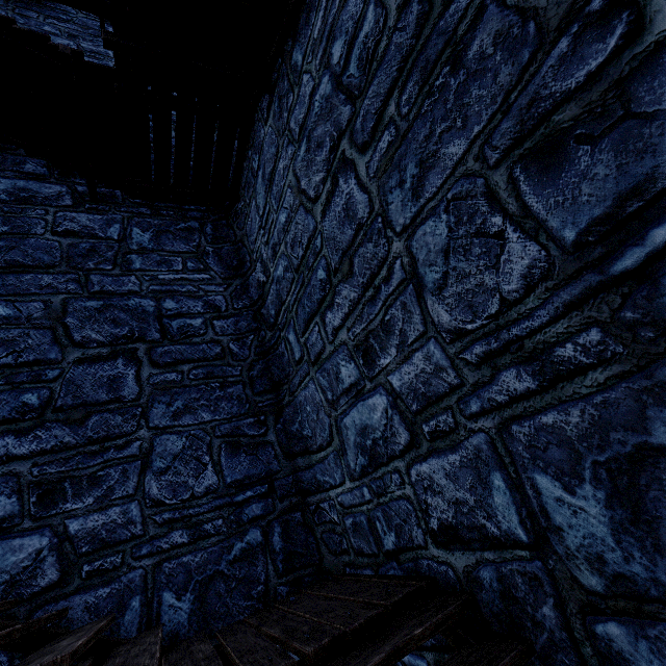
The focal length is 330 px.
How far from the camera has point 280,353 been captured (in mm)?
4738

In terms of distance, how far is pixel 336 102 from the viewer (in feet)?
9.71

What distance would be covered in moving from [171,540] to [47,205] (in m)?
5.18

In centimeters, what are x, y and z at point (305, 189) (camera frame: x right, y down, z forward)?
(-30, -156, 364)

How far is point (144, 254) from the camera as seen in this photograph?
5.28 m

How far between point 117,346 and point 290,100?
3.71 m

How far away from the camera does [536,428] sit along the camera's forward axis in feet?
5.35

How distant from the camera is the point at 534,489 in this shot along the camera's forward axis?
5.46 feet

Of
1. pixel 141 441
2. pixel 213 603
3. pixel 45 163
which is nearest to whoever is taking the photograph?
pixel 213 603

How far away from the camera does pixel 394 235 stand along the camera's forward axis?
2424mm

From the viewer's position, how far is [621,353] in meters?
1.31

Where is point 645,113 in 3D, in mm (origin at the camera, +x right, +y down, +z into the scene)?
(1126, -789, 1199)

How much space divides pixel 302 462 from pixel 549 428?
320 cm

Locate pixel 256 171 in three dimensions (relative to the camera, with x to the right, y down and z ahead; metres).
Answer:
(-1.16, -2.44, 5.03)

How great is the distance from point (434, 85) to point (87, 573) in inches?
193

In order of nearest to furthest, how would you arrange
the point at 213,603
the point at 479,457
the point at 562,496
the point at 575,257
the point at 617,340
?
the point at 617,340
the point at 575,257
the point at 562,496
the point at 479,457
the point at 213,603

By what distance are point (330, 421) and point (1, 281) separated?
4.56 meters

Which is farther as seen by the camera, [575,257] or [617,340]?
[575,257]

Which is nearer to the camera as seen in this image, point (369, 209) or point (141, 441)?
point (369, 209)

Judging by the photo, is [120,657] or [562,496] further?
[120,657]

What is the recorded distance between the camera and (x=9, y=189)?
197 inches

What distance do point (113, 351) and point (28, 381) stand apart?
0.88m

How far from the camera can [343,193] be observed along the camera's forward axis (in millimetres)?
2973
